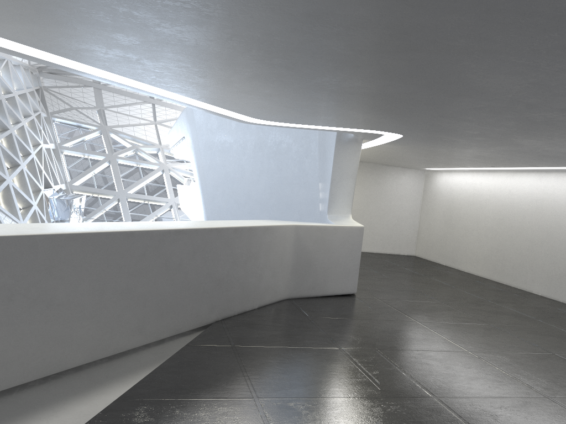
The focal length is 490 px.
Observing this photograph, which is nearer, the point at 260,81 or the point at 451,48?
the point at 451,48

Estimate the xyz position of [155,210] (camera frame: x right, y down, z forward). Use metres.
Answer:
(-12.68, -0.14, 48.59)

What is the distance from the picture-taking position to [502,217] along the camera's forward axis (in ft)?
55.5

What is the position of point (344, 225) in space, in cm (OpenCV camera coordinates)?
(145, 32, 1166)

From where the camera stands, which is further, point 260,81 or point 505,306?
point 505,306

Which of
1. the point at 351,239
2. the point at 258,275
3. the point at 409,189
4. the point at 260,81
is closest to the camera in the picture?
the point at 260,81

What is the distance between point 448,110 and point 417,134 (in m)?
2.91

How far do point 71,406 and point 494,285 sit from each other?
1409cm

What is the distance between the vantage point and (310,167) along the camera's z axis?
16.8 meters

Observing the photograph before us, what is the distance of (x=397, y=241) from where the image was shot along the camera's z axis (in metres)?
21.7

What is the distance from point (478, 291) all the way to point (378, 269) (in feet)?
11.2

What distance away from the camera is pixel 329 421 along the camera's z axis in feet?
17.5

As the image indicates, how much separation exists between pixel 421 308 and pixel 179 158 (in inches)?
1193

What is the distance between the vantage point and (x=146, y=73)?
255 inches

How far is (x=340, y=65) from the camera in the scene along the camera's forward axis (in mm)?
5400

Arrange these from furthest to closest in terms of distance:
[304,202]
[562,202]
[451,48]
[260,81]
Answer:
[304,202]
[562,202]
[260,81]
[451,48]

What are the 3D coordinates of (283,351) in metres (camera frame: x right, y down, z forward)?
(0.01, 2.11, 7.41)

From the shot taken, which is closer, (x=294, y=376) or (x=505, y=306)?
(x=294, y=376)

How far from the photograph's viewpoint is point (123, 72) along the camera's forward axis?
21.4 feet

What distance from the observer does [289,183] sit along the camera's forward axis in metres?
17.6

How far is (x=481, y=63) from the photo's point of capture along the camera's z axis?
16.2 feet

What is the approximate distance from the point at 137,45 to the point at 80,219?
134 ft

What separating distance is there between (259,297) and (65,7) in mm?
6731
